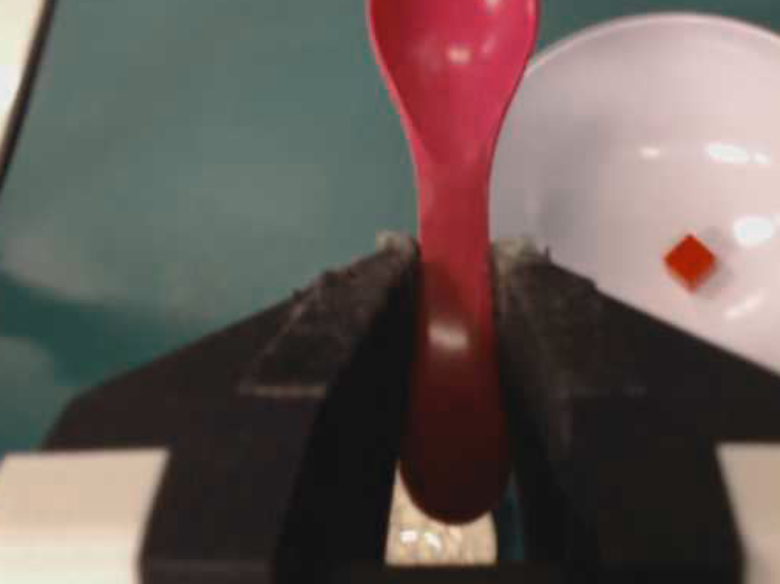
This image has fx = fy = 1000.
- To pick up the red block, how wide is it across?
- 1.8 centimetres
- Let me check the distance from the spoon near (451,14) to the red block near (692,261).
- 24.4 centimetres
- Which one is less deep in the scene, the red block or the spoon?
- The spoon
